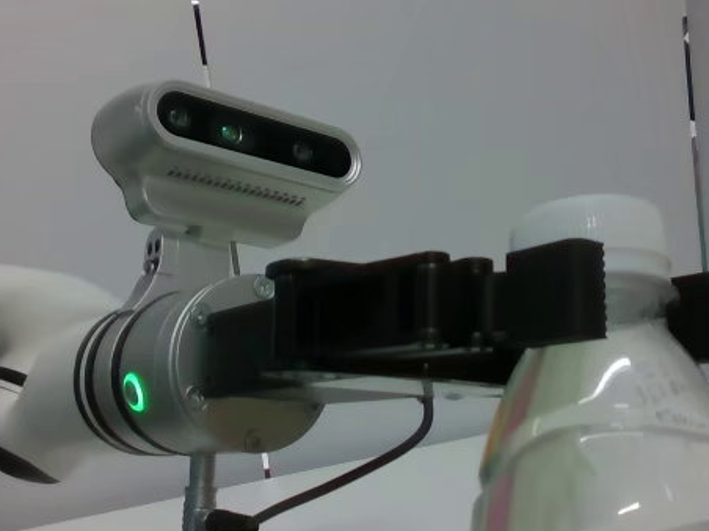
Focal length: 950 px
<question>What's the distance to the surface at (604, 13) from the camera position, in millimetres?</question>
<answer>Estimated at 788 mm.</answer>
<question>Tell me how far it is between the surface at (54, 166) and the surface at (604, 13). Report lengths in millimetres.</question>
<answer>Around 457 mm, point to point.</answer>
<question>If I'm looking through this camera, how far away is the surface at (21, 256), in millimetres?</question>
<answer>724 mm from the camera.</answer>
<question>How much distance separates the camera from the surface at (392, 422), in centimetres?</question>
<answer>Somewhere near 80.2 cm.</answer>
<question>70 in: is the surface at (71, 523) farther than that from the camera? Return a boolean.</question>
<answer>False</answer>
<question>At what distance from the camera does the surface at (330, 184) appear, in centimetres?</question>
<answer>Somewhere near 30.6 cm.</answer>
